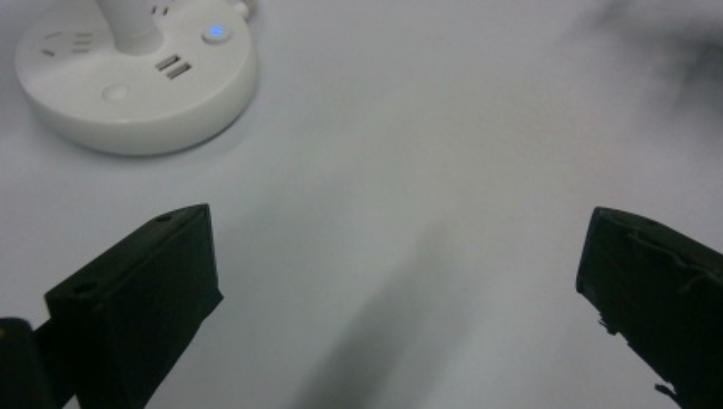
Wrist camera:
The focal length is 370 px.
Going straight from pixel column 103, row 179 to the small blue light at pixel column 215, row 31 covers 10cm.
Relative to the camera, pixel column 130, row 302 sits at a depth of 6cm.
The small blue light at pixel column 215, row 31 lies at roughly 20cm from the camera.
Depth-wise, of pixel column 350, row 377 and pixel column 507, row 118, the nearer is pixel column 350, row 377.
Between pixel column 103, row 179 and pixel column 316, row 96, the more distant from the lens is pixel column 316, row 96.
